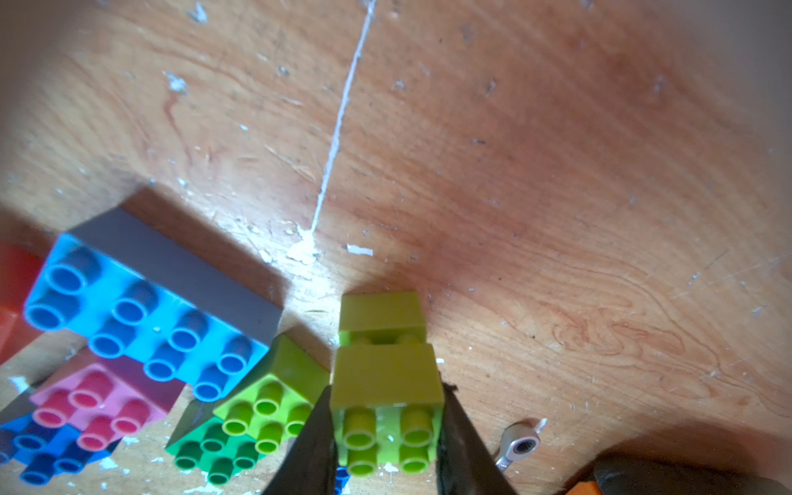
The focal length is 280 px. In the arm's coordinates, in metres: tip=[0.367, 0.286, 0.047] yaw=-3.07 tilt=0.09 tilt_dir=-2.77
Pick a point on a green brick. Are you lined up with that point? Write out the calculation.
Green brick: at (386, 396)
Going straight down, the gripper lands at: (390, 401)
Error right in the image: about -0.002 m
Error up in the image: about 0.015 m
Image right, in the arm's axes = (cos(yaw), sin(yaw)) = (cos(-3.07), sin(-3.07)) = (-0.997, -0.072)
Image up, in the arm's axes = (-sin(yaw), cos(yaw)) = (0.072, -0.997)
Move = error right * image right + error up * image up = -0.002 * (-0.997, -0.072) + 0.015 * (0.072, -0.997) = (0.003, -0.015) m
Goal = tip + move = (0.367, 0.286) + (0.003, -0.015) = (0.370, 0.271) m
Length of the move = sqrt(0.003^2 + (-0.015)^2) = 0.015 m
Lined up (within 0.02 m)? 0.015 < 0.02, so yes
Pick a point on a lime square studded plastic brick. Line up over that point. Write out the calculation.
Lime square studded plastic brick: at (378, 317)
Going straight down, the gripper lands at: (390, 401)
Error right in the image: about -0.004 m
Error up in the image: about 0.019 m
Image right, in the arm's axes = (cos(yaw), sin(yaw)) = (cos(-3.07), sin(-3.07)) = (-0.997, -0.072)
Image up, in the arm's axes = (-sin(yaw), cos(yaw)) = (0.072, -0.997)
Move = error right * image right + error up * image up = -0.004 * (-0.997, -0.072) + 0.019 * (0.072, -0.997) = (0.005, -0.019) m
Goal = tip + move = (0.367, 0.286) + (0.005, -0.019) = (0.372, 0.267) m
Length of the move = sqrt(0.005^2 + (-0.019)^2) = 0.01965 m
Already lined up (within 0.02 m)? 0.01965 < 0.02, so yes
